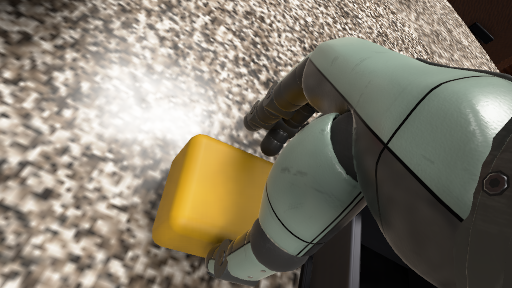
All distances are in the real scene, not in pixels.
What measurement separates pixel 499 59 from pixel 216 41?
218.4cm

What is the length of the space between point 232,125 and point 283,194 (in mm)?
165

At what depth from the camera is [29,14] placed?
0.208 meters

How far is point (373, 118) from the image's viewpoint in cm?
7.6

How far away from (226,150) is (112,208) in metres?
0.072

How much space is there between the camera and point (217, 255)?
145 millimetres

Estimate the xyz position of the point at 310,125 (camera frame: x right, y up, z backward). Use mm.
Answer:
(16, 6, -97)

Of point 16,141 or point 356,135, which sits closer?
point 356,135

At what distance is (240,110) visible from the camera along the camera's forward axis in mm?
269

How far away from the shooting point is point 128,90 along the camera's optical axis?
22.2cm

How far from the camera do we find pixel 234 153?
0.189 meters

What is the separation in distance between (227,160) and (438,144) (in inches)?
5.26

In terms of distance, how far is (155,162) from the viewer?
20.9 cm

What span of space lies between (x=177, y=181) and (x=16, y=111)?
9.9 cm

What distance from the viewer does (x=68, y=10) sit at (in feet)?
0.738

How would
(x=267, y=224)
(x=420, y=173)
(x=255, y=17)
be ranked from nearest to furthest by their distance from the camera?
1. (x=420, y=173)
2. (x=267, y=224)
3. (x=255, y=17)

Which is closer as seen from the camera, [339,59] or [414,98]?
[414,98]

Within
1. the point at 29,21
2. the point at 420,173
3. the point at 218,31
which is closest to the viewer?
the point at 420,173

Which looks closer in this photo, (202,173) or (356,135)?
(356,135)

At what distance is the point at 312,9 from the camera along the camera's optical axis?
416 millimetres

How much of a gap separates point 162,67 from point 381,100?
7.97 inches

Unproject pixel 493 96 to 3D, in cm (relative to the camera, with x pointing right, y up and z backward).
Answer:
(4.6, 0.9, -6.2)

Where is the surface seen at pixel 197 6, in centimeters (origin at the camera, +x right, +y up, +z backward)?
(-5.4, 12.7, -29.9)
